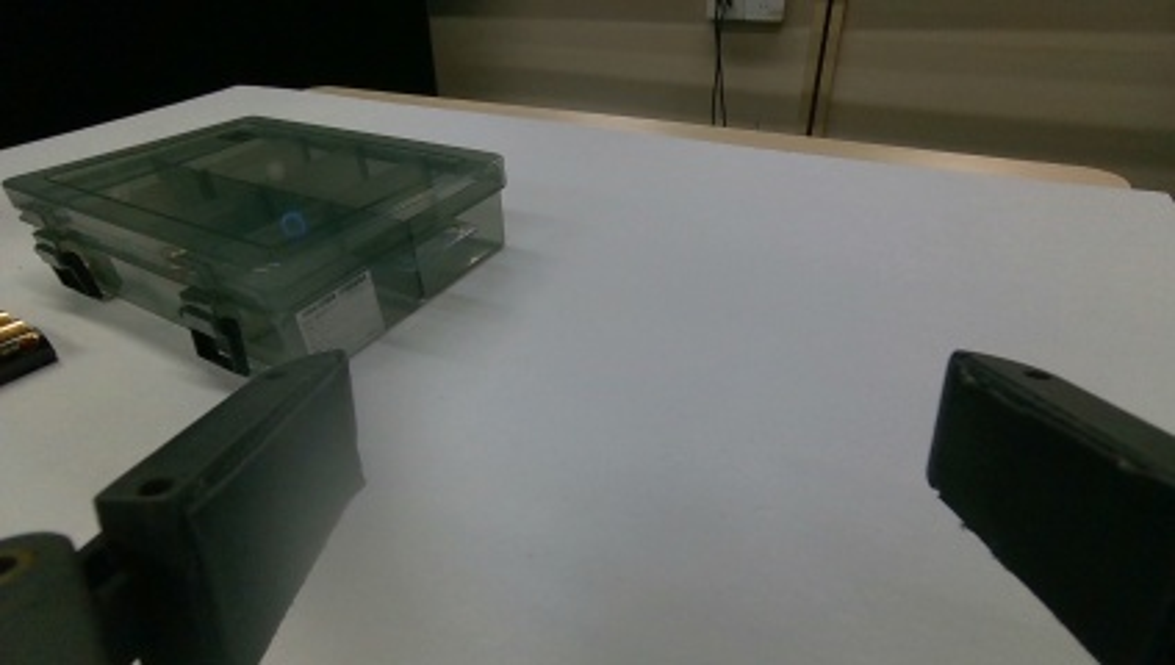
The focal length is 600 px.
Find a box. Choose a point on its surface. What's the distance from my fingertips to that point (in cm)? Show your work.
Where the fingertips would meet: at (634, 366), depth ≈ 11.2 cm
Box: at (325, 267), depth ≈ 21.6 cm
Forward = object depth − fingertip depth = 21.6 − 11.2 = 10.4 cm
Right of the fingertips ≈ -10.2 cm
Down from the fingertips ≈ -3.0 cm
Distance = √(forward² + right² + down²) = √(10.4² + (-10.2)² + (-3.0)²) = 14.9 cm
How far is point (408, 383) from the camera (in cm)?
22.4
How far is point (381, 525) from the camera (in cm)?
17.2
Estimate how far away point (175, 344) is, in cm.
25.1
